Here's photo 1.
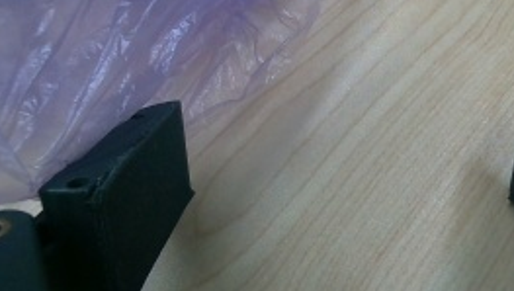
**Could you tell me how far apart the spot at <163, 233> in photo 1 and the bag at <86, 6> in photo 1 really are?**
Around 7.4 cm.

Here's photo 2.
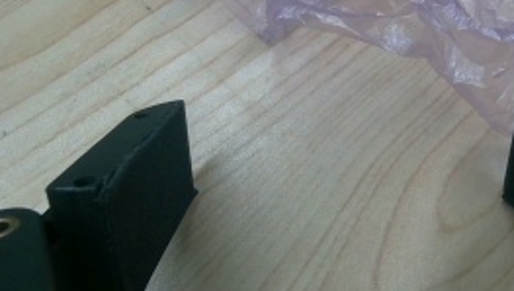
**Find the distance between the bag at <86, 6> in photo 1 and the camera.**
Around 12.4 cm.

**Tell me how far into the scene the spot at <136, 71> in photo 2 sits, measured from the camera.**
Around 12.4 cm.

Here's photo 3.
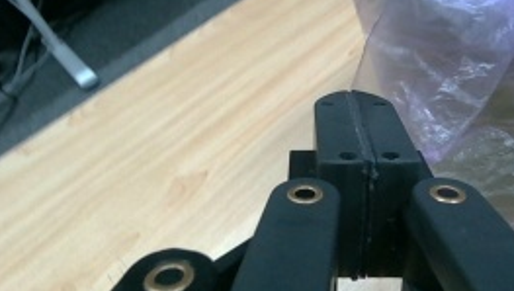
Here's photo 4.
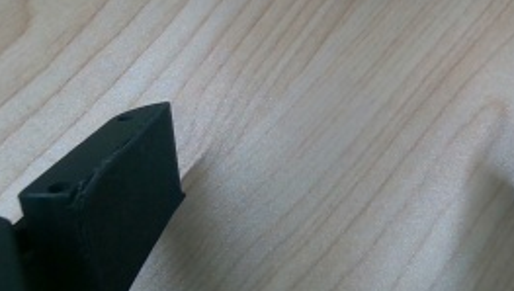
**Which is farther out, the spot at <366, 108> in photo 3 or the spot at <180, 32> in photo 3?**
The spot at <180, 32> in photo 3.

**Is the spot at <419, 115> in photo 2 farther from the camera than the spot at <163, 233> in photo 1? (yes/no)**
Yes.

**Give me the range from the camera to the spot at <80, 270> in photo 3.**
Around 32.4 cm.

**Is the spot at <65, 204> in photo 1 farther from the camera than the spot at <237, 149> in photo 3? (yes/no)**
No.

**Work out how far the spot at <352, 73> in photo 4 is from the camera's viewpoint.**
Around 11.2 cm.

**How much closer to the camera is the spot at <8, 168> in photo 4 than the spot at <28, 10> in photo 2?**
2.4 cm.

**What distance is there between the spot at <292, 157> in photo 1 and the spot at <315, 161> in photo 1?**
Around 0.6 cm.

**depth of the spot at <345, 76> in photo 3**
Around 37.7 cm.

